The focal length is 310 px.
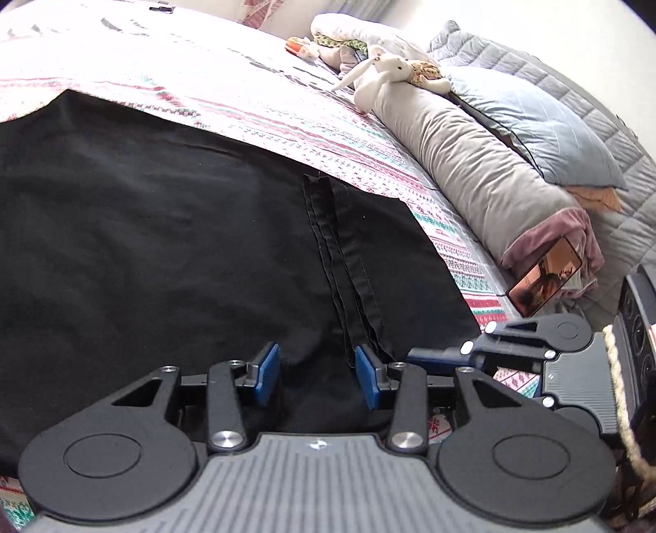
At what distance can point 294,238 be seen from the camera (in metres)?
0.24

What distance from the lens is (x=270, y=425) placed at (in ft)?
0.45

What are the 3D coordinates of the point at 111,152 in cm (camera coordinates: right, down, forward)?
(-16.6, -10.2, 18.8)

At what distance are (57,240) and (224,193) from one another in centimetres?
13.6

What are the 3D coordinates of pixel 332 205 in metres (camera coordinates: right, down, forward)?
(0.013, -0.075, 0.297)

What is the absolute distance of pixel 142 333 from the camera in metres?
0.14

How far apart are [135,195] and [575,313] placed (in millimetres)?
1018

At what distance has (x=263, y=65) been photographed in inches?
23.63

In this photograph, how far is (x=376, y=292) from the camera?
0.25 metres

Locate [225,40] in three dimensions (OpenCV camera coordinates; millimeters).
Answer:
(-267, -680, 642)

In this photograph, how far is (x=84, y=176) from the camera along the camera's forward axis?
0.16 metres

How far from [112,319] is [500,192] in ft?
1.88

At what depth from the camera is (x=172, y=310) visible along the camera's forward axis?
0.500 feet

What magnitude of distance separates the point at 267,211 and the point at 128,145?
138 mm

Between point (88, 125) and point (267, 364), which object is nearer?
point (267, 364)

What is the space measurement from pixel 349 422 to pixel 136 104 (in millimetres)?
368

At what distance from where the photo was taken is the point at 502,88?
563mm

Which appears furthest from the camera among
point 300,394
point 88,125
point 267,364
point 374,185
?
point 374,185

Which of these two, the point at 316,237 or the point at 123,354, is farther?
the point at 316,237

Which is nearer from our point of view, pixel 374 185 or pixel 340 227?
pixel 340 227

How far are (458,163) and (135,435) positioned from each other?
634mm

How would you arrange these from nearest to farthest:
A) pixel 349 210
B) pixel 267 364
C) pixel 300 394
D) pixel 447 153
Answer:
pixel 267 364
pixel 300 394
pixel 349 210
pixel 447 153

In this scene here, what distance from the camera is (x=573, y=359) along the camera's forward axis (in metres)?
0.14
